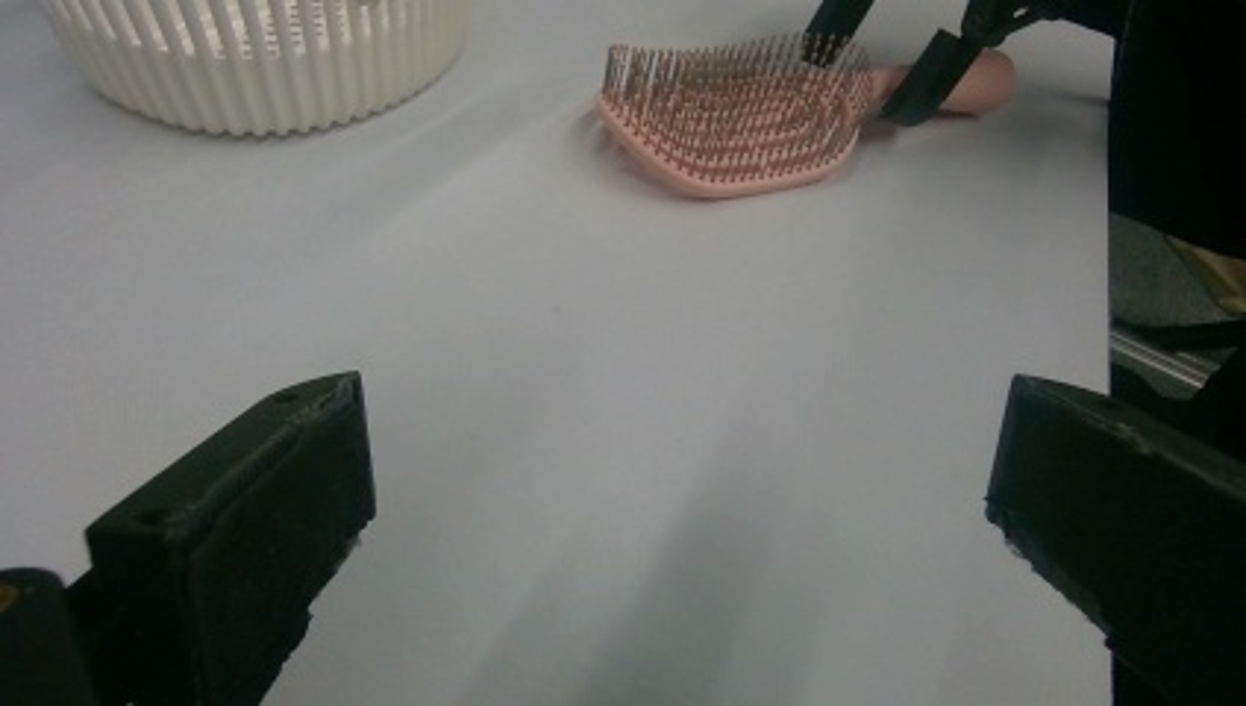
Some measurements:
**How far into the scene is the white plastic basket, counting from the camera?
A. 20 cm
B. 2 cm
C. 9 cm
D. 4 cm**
A.

